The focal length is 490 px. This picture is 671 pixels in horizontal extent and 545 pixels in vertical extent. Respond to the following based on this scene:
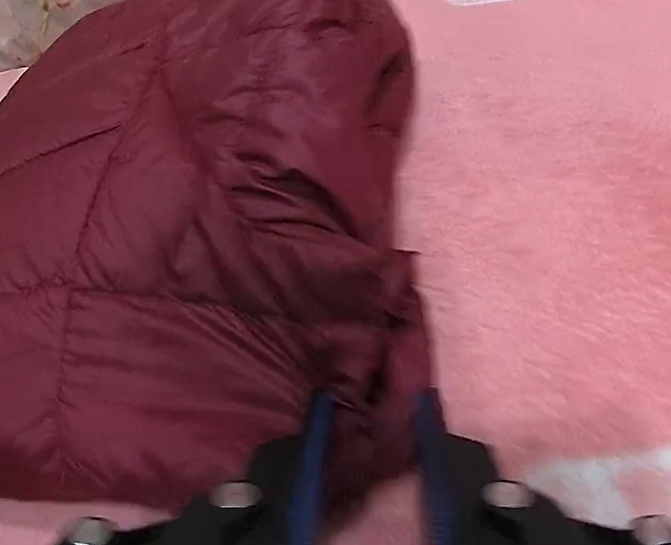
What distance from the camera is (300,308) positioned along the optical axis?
5.09 inches

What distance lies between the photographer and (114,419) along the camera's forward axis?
0.117 meters

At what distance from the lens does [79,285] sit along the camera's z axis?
12.5 cm

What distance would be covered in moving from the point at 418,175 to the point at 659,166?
10.5 cm

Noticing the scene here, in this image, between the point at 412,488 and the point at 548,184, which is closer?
the point at 412,488

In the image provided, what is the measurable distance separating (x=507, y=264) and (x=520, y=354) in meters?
0.037

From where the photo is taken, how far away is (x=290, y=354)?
126 mm

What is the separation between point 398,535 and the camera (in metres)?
0.116

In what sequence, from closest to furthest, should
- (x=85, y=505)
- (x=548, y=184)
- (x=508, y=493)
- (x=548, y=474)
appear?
(x=508, y=493) < (x=548, y=474) < (x=85, y=505) < (x=548, y=184)

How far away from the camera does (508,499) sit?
0.074 metres

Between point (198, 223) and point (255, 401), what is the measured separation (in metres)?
0.049

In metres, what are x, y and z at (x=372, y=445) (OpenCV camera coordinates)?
(0.009, 0.045, 0.121)

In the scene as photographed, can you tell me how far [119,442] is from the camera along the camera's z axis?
0.117m

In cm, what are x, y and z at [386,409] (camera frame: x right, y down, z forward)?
(1.3, 3.6, 12.5)

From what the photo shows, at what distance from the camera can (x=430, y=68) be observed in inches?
10.58

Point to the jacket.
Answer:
(150, 268)

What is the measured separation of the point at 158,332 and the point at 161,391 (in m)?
0.015

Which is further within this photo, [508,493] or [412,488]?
[412,488]
